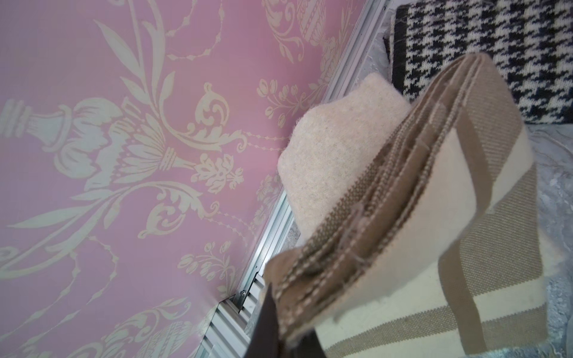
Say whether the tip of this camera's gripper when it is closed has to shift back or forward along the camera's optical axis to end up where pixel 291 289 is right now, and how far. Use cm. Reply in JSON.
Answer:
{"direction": "back", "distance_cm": 1.9}

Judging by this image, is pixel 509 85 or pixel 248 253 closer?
pixel 509 85

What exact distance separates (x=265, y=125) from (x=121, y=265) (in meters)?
0.248

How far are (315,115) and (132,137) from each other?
23.5 centimetres

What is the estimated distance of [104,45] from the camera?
147mm

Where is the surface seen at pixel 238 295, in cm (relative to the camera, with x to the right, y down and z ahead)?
(-9.7, 24.1, 43.0)

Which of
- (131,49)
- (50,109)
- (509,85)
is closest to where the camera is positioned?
(50,109)

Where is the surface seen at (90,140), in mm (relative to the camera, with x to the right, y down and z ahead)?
(-155, -26, 161)

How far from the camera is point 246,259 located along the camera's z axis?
1.454ft

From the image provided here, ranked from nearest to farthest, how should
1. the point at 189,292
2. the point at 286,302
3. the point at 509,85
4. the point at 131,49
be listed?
the point at 286,302
the point at 131,49
the point at 509,85
the point at 189,292

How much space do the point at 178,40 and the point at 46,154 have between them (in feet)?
0.434

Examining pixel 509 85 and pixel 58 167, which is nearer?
pixel 58 167

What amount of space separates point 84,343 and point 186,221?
0.152m

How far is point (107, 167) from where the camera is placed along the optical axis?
0.176 metres

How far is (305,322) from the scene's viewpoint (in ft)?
0.219

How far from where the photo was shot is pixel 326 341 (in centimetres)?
20.2

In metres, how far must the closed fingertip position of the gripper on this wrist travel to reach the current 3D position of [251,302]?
0.362

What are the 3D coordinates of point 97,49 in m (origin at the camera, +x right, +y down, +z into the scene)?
(-0.135, -0.086, 0.145)

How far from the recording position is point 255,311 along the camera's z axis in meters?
0.375

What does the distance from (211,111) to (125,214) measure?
13.5 cm

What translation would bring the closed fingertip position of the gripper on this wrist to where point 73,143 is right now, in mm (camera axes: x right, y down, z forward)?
(-161, -74, 58)

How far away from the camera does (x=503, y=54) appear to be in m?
0.249

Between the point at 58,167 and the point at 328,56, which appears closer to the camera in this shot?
the point at 58,167

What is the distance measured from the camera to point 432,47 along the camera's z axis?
10.95 inches

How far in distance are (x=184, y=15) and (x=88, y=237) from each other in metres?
0.209

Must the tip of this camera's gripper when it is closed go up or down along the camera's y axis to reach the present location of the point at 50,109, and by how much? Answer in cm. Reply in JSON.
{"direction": "up", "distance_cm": 9.3}

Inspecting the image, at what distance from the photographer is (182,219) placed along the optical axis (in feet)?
0.859
